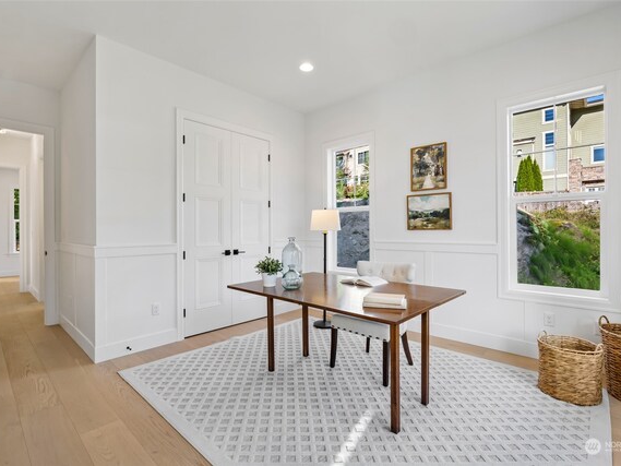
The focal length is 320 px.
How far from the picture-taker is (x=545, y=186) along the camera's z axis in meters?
2.80

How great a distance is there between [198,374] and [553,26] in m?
4.09

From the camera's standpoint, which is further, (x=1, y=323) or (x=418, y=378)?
(x=1, y=323)

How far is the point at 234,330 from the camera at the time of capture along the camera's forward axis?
367 centimetres

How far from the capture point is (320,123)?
4533 millimetres

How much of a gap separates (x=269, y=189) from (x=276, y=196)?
0.17m

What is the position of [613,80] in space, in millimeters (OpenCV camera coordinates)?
(2318, -1167, 2387)

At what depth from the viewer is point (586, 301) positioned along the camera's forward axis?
2521mm

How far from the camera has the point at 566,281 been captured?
2.71m

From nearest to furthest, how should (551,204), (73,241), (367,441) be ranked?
1. (367,441)
2. (551,204)
3. (73,241)

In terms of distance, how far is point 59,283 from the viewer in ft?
13.0

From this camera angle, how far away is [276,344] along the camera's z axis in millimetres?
3189

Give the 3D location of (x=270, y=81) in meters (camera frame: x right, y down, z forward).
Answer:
(-0.46, -1.75, 3.68)

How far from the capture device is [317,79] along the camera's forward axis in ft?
11.9

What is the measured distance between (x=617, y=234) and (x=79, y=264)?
475 centimetres

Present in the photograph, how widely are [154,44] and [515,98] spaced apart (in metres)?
3.32

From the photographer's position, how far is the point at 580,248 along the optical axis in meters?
2.65

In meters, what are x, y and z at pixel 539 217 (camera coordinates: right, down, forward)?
(2.08, -0.14, 2.84)

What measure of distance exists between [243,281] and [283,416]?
216 centimetres

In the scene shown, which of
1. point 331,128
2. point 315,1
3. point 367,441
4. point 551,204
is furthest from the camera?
point 331,128

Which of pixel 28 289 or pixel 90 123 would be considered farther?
pixel 28 289

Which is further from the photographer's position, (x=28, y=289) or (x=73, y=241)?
(x=28, y=289)

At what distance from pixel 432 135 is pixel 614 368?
7.99 ft
